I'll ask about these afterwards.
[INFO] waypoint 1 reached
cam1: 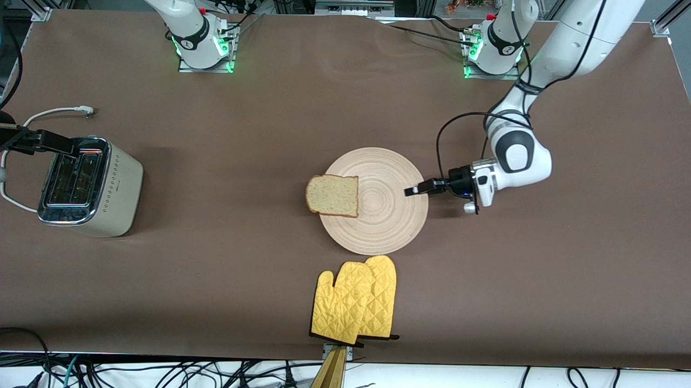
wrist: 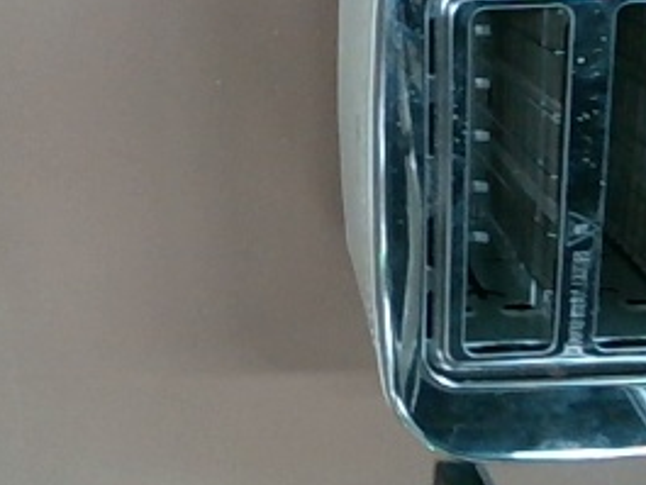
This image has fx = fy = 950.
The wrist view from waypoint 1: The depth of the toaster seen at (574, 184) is 369 millimetres.
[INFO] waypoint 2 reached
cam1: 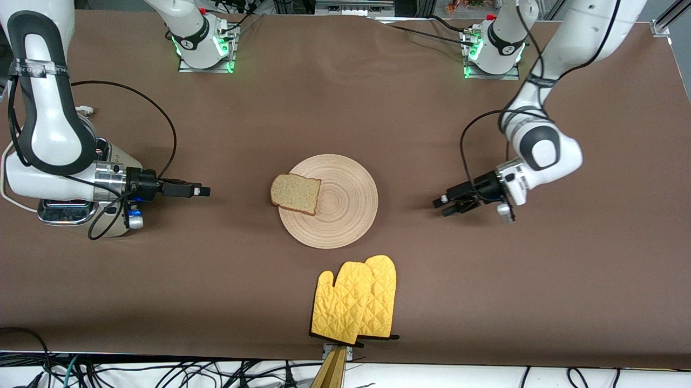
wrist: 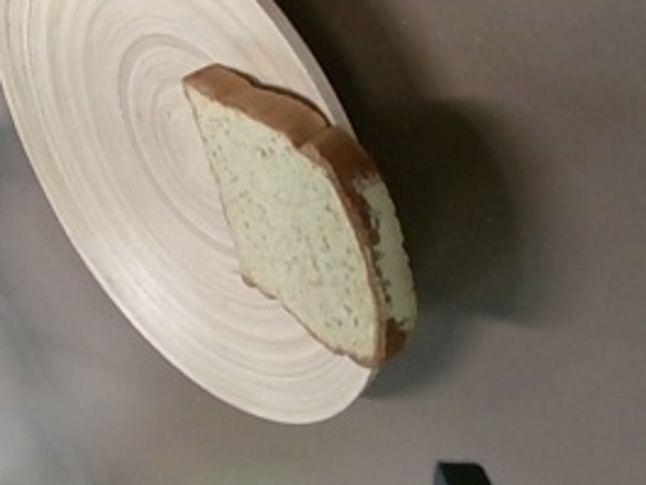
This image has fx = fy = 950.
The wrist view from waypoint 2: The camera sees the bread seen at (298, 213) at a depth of 370 millimetres.
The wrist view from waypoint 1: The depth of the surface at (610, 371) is 401 millimetres.
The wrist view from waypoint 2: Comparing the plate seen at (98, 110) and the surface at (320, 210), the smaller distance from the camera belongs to the surface at (320, 210).
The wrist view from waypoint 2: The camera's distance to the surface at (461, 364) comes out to 450 millimetres.
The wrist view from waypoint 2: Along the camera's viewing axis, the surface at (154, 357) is 709 millimetres out.
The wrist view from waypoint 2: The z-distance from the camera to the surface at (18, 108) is 559 millimetres.
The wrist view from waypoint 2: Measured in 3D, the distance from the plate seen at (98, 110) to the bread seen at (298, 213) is 212 millimetres.
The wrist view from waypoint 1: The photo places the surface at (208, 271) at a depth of 565 millimetres.
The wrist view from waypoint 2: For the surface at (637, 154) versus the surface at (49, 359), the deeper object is the surface at (49, 359).
